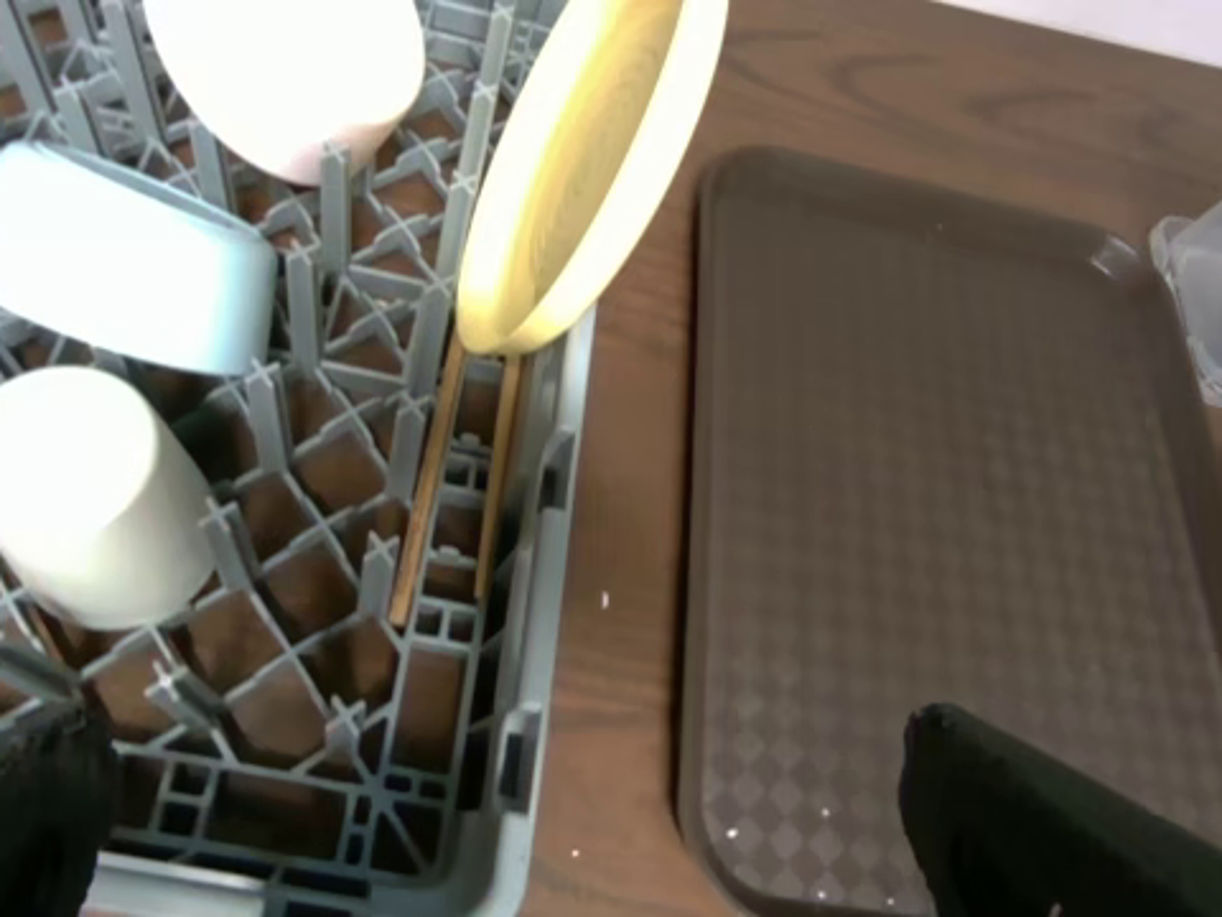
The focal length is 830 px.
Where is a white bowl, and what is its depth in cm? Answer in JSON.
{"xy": [294, 72], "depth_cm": 31.1}
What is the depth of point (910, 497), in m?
0.420
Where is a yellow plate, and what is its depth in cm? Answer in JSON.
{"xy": [609, 103], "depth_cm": 34.6}
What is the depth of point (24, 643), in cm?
31.5
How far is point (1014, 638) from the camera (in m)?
0.398
